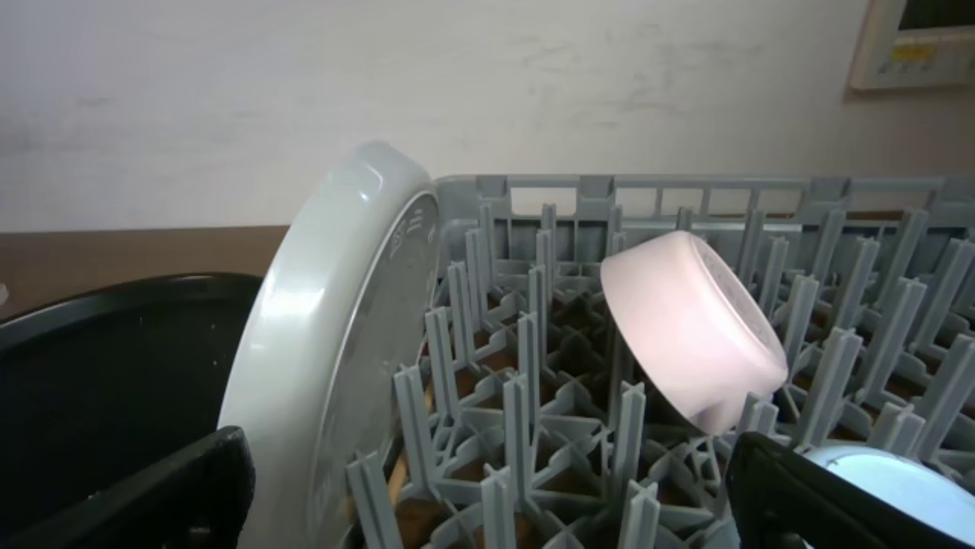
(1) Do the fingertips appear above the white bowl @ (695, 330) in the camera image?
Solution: no
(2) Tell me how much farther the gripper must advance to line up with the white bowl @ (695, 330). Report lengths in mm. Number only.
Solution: 139
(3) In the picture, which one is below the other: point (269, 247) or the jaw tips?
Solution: the jaw tips
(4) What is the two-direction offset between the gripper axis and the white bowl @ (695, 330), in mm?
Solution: 104 to the right, 56 down
